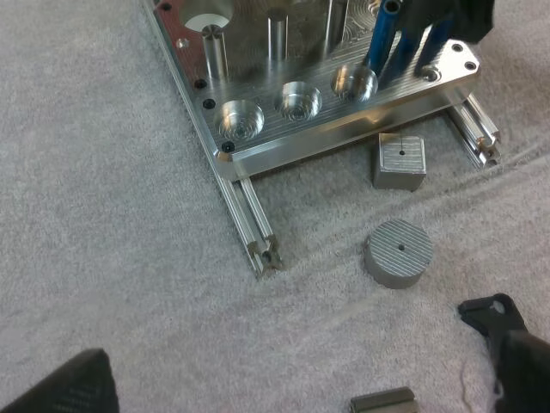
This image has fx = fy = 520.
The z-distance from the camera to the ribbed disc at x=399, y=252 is 16.0 in.
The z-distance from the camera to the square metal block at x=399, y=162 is 17.4 in.
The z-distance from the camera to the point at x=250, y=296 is 16.4 in.
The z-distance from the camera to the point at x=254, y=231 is 16.5 in.
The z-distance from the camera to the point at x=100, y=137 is 18.9 in.
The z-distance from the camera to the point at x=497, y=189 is 18.3 in.
